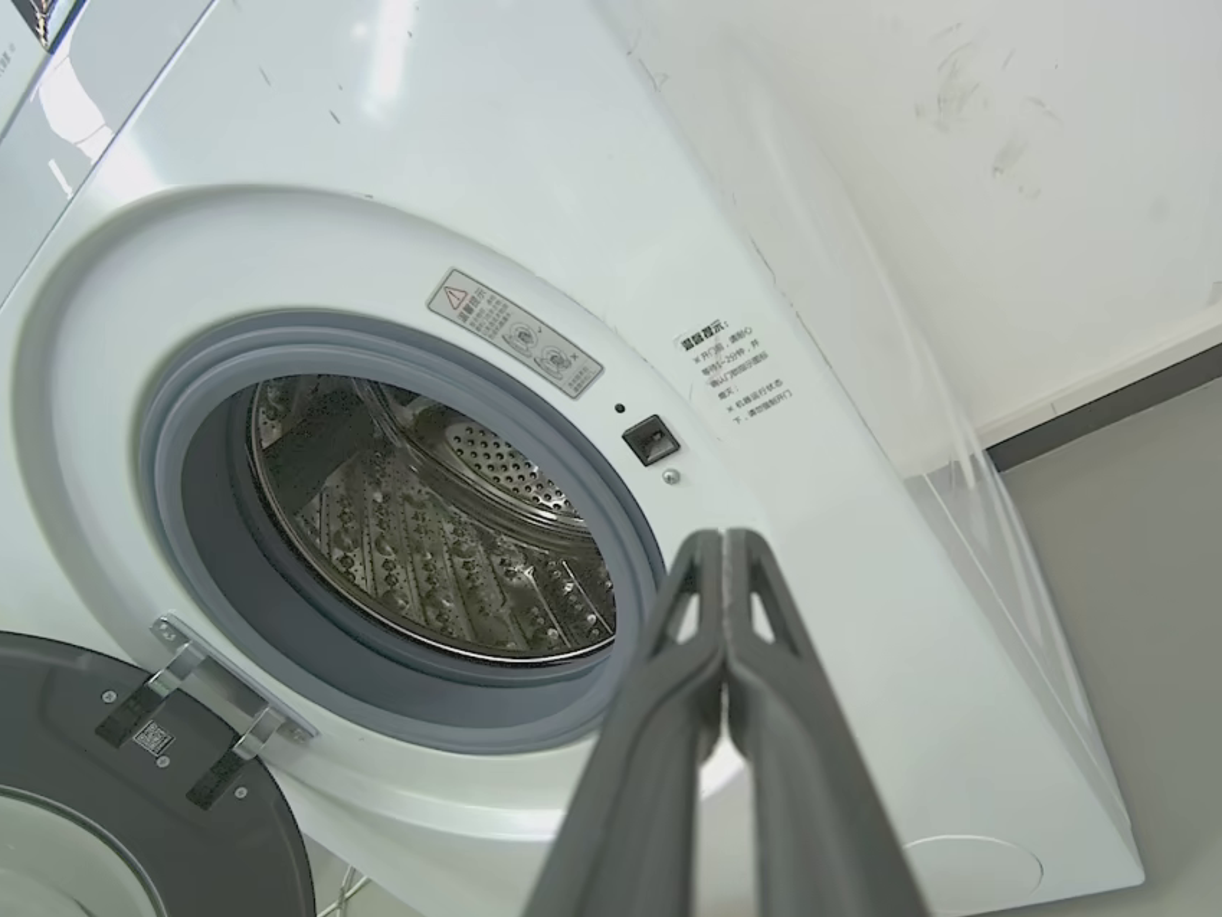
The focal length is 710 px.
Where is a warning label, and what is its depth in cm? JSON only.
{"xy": [465, 300], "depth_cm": 32.9}
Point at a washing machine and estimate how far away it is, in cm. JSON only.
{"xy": [318, 343], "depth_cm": 35.1}
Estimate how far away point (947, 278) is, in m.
0.855
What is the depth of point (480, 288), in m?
0.324
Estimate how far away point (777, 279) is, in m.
0.286
